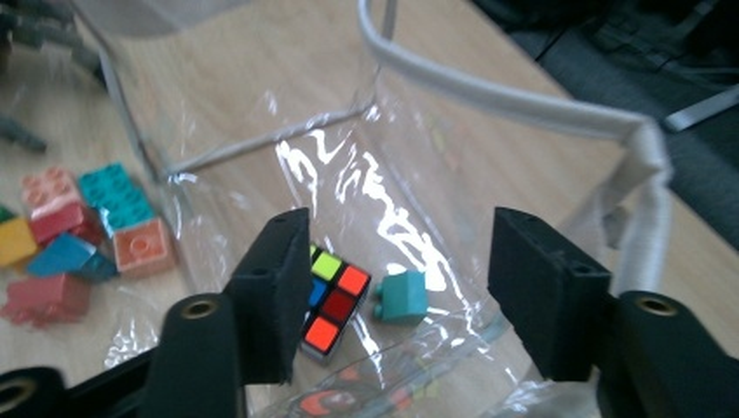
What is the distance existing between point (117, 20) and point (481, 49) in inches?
15.09

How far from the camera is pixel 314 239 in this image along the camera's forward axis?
1.007 ft

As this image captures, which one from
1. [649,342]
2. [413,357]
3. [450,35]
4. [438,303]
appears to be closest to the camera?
[649,342]

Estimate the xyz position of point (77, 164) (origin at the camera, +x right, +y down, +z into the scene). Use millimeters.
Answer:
(-244, -37, 315)

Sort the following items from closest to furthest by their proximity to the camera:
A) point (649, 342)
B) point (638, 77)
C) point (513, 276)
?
point (649, 342) < point (513, 276) < point (638, 77)

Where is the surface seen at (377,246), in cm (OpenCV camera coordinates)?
(0.7, 3.0, 31.0)

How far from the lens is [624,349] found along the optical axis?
60 mm

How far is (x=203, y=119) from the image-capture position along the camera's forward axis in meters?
0.351

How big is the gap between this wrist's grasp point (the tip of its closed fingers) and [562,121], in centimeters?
6.2

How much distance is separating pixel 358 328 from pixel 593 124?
0.695 feet

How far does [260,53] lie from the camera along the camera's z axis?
0.402 m

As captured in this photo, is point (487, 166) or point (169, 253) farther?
point (487, 166)

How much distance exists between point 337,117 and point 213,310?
0.321 metres

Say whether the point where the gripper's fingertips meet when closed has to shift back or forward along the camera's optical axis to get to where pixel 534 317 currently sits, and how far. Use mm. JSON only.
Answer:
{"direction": "back", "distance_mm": 33}

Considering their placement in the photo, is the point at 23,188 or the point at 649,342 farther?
the point at 23,188

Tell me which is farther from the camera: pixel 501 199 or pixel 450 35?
pixel 450 35

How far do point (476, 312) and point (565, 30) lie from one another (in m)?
1.666

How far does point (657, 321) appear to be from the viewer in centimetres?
6.0

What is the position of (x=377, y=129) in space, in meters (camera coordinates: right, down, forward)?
(0.008, -0.077, 0.369)

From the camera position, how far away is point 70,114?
34.0cm

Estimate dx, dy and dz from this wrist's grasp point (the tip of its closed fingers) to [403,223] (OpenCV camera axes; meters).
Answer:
(0.020, 0.006, 0.210)

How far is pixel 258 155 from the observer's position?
33.9 centimetres

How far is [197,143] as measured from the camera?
13.29 inches

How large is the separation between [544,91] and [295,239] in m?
0.424

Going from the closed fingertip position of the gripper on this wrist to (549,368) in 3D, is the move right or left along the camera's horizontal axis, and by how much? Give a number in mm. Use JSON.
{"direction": "right", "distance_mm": 26}

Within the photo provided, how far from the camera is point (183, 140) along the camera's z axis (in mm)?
338

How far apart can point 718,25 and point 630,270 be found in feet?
6.660
